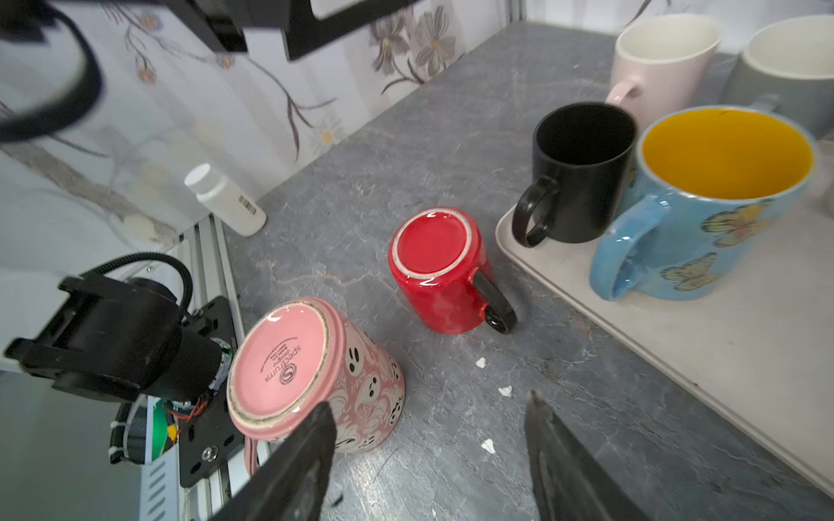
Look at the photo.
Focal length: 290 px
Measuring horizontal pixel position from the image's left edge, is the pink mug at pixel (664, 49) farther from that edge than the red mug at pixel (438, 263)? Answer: Yes.
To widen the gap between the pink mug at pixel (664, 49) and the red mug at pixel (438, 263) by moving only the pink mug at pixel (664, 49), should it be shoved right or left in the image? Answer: Right.
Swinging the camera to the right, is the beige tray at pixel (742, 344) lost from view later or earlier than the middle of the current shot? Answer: Later.
